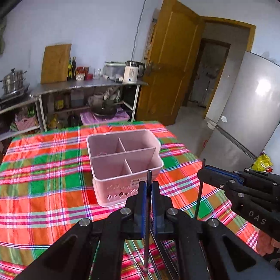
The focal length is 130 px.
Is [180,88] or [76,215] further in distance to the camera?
[180,88]

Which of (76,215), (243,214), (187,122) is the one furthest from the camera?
(187,122)

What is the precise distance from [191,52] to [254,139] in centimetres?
148.2

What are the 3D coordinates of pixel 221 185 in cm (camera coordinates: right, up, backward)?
(9.3, -5.1, -12.5)

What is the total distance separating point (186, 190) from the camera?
0.349 m

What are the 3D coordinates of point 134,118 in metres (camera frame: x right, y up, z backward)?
(-0.077, 0.282, -1.749)

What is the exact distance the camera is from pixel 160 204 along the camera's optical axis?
8.3 centimetres

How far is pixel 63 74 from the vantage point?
1.148 meters

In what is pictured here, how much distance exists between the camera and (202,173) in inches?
5.95

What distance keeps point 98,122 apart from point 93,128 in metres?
0.845

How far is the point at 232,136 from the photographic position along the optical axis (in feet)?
3.049

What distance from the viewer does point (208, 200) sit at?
32.1 centimetres

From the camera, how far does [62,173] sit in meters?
0.319

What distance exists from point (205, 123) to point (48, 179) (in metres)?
3.027

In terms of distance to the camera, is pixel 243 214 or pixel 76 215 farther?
pixel 76 215

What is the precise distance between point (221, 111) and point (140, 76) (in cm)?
214.9

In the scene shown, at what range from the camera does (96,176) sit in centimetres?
26.1

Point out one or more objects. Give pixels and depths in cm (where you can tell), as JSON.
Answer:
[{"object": "wooden door", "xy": [168, 64], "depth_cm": 148.2}, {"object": "silver fridge", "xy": [252, 112], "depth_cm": 73.6}, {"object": "thin black chopstick", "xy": [149, 176]}, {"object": "plaid cloth", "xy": [43, 183], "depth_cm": 27.9}, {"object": "pink utensil caddy", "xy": [108, 185], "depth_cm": 23.5}]
